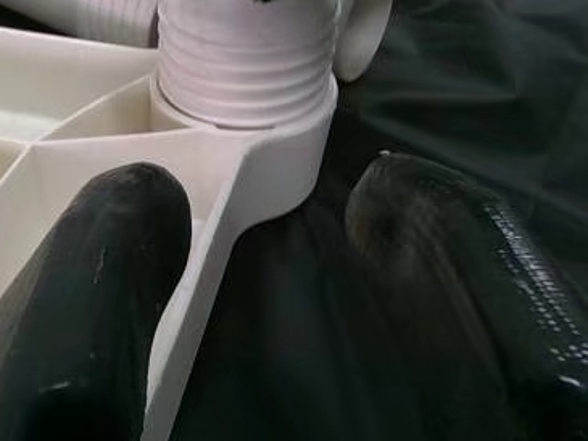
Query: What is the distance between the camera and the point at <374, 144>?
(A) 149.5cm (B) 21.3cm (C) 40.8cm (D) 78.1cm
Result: B
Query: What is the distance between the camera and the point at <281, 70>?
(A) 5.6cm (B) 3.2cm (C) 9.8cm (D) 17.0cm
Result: D
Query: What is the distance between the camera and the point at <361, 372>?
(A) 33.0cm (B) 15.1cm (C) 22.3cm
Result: B
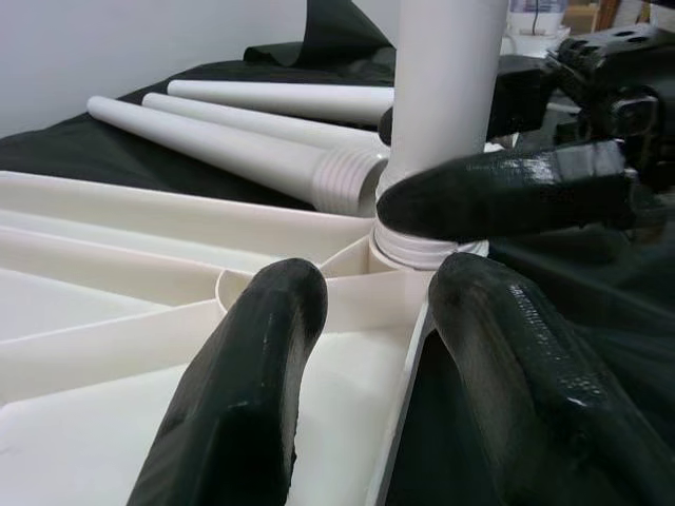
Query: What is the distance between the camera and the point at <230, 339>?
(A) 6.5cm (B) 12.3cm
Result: A
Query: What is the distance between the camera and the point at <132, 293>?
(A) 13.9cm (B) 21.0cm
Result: B
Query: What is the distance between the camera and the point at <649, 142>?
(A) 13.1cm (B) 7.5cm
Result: A
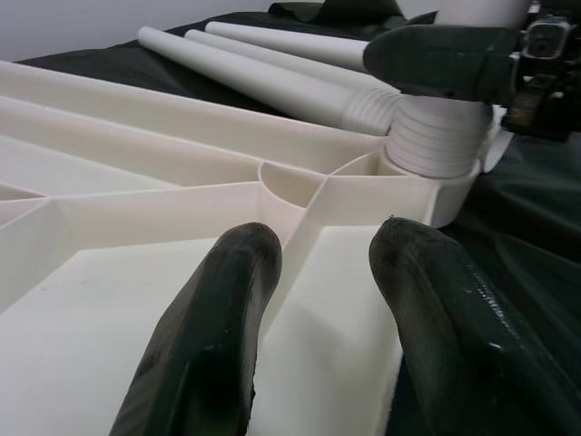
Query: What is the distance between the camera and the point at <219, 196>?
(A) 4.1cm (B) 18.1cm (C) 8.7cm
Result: B
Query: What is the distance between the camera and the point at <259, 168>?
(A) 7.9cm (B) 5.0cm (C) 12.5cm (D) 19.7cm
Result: D
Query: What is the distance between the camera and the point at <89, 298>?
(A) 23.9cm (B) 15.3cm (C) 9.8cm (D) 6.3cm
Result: B
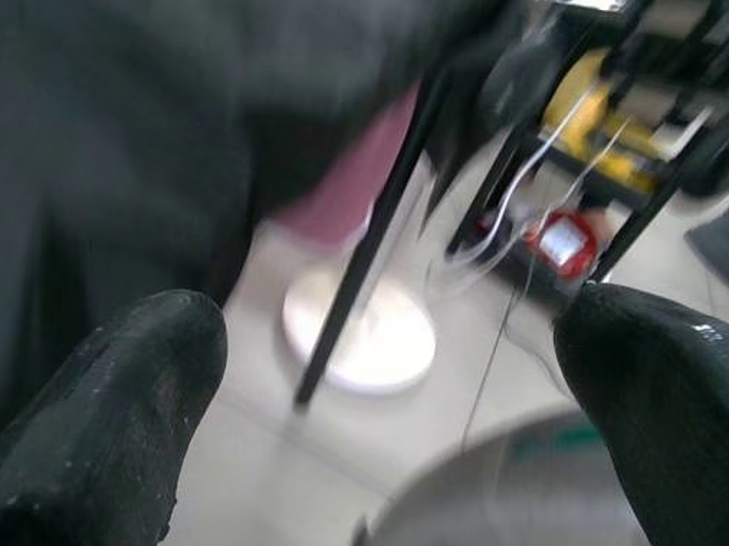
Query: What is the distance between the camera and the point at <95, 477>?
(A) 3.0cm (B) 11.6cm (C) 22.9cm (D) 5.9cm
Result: D
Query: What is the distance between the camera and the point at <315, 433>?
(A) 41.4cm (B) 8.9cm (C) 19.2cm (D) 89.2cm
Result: D
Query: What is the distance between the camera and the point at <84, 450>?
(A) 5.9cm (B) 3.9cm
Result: A
